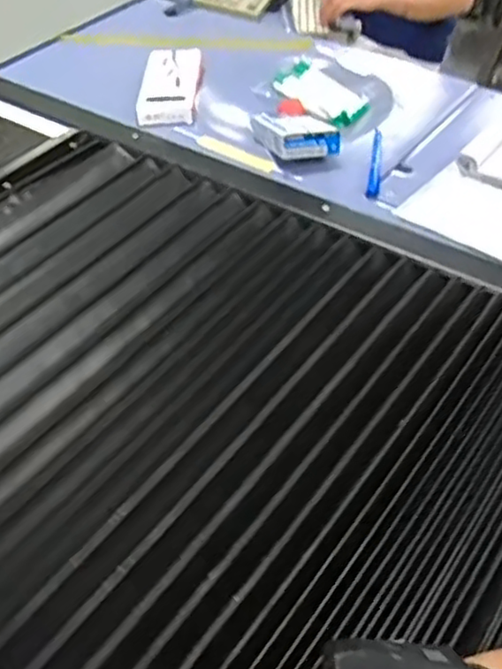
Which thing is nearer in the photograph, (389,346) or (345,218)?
(389,346)

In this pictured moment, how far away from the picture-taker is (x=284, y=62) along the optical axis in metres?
0.930

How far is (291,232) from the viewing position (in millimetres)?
708

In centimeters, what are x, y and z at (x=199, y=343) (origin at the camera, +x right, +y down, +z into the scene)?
(-4.9, 1.0, 59.4)

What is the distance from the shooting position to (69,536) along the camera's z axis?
461 millimetres

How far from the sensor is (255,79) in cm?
93.6

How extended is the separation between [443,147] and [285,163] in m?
0.319

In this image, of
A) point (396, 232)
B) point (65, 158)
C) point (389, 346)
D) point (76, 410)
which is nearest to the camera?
point (76, 410)

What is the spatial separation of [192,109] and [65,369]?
0.424 metres

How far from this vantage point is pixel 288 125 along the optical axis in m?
0.775

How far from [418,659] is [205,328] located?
369 millimetres

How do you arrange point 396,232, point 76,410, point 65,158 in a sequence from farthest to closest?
1. point 65,158
2. point 396,232
3. point 76,410

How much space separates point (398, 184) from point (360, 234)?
0.097m

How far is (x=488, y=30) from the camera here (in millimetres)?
2554

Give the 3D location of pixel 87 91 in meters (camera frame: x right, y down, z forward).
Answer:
(-0.223, -0.327, 0.898)

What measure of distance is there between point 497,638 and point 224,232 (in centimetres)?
46.3

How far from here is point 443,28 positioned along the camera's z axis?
170.3 centimetres

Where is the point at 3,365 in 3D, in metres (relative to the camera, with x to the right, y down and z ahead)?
(-0.226, 0.029, 0.576)

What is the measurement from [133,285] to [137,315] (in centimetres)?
3.8

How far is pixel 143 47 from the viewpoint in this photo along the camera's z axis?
0.947m

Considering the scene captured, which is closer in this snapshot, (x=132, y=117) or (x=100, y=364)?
(x=100, y=364)

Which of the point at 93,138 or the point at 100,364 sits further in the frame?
the point at 93,138

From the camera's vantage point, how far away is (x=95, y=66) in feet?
3.116
